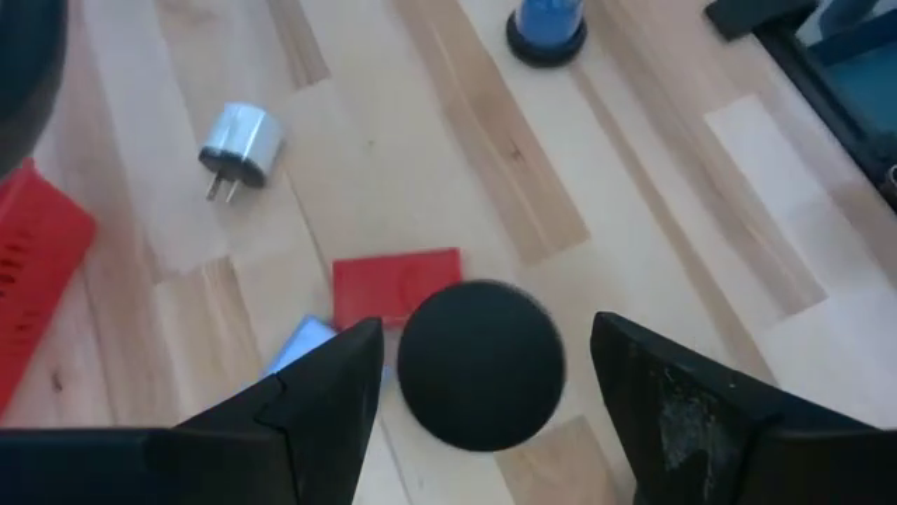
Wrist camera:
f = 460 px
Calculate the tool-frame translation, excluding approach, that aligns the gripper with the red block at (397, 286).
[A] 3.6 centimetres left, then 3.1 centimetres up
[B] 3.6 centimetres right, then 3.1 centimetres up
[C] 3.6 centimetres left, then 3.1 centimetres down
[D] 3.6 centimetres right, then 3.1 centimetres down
[C]
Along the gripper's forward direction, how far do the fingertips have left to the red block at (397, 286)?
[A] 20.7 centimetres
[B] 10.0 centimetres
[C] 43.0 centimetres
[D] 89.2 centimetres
[B]
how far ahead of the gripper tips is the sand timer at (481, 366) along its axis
0.8 centimetres
